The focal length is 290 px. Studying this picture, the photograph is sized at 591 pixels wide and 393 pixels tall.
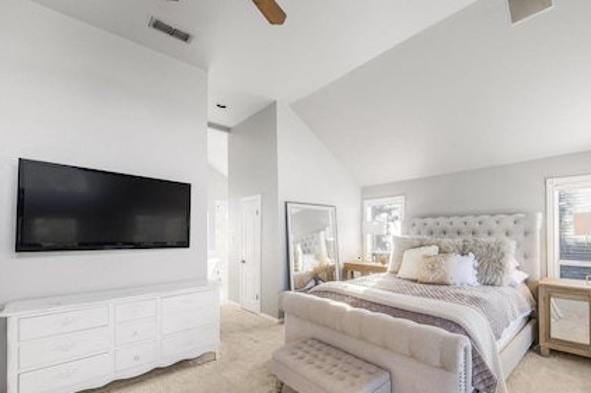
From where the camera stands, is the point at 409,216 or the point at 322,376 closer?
the point at 322,376

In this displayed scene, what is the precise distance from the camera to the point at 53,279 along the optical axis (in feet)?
9.60

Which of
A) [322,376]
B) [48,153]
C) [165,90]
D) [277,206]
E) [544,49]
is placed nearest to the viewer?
[322,376]

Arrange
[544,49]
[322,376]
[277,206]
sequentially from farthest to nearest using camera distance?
[277,206] > [544,49] > [322,376]

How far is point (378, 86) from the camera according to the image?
3609 mm

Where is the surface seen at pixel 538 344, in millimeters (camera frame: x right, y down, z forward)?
(2664, 1616, 2523)

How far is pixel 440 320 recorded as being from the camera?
1.75m

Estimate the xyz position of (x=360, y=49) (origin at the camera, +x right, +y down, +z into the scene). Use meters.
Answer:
(0.74, -1.48, 3.17)

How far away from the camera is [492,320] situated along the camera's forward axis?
195 centimetres

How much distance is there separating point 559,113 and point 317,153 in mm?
3247

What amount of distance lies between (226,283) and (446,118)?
5.09m

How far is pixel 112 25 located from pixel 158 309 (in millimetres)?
2631

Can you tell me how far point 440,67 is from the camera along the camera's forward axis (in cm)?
303

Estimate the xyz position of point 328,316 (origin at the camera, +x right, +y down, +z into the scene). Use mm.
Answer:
(294, 986, 2260)

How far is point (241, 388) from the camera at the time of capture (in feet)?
8.03

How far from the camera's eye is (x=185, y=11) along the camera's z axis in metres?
3.01

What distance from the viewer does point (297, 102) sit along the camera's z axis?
456 centimetres

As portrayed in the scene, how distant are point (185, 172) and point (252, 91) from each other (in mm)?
1443

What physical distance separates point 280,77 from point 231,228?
8.90 ft

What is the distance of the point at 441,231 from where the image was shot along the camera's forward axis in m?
4.03

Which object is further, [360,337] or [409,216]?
[409,216]

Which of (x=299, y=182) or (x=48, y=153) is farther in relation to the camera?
(x=299, y=182)

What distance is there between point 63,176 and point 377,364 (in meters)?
2.98
